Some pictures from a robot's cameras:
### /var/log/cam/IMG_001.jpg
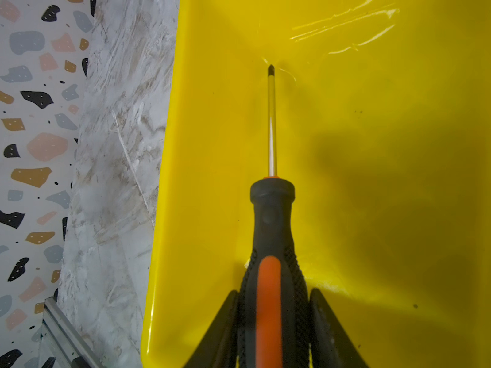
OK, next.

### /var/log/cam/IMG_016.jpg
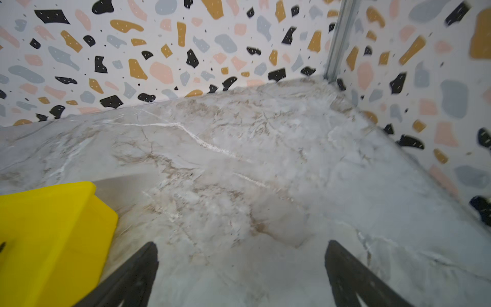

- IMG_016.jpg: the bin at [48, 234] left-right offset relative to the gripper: Left by 0.23 m
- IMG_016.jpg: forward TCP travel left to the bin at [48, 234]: 0.08 m
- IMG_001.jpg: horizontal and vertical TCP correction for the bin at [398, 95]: Right by 0.08 m; up by 0.07 m
